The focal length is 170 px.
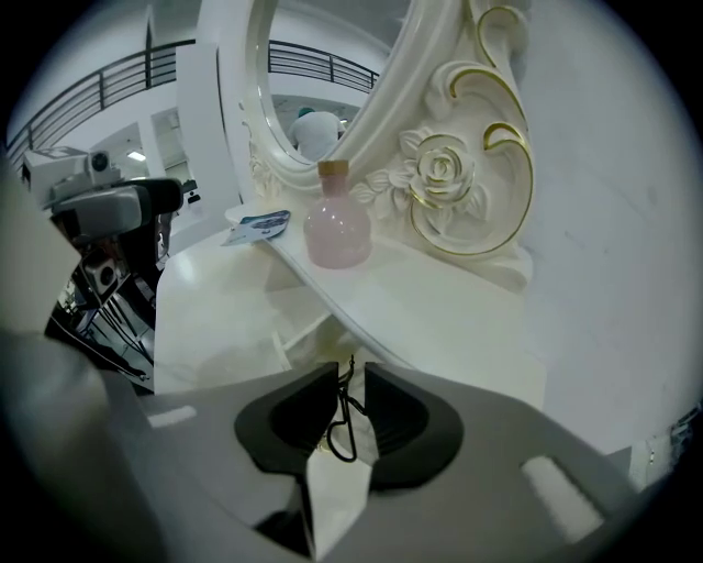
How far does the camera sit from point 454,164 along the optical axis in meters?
0.11

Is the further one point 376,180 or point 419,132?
point 376,180

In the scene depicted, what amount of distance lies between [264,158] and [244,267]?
0.28 metres

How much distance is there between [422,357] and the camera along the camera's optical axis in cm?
10.4

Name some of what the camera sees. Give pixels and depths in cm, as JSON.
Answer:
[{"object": "blue packet", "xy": [255, 227], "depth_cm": 28.2}, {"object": "pink bottle", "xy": [337, 227], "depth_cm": 16.0}, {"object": "raised ledge", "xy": [441, 307], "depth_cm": 13.7}]

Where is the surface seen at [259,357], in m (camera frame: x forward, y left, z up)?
(0.192, 0.123, -0.103)

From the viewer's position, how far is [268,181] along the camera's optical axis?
39.7 cm

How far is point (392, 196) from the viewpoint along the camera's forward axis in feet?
0.61

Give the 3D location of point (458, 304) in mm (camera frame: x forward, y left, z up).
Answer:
(138, -99, -22)

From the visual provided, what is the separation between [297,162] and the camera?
291 millimetres

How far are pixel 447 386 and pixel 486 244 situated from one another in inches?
5.46

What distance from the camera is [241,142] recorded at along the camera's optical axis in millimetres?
543

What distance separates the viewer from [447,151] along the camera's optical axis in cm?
11.0

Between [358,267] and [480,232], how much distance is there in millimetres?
130

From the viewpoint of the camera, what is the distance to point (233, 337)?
21.4 centimetres

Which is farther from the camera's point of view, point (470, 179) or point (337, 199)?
point (337, 199)

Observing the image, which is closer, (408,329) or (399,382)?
(399,382)

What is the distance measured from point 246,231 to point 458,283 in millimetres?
341
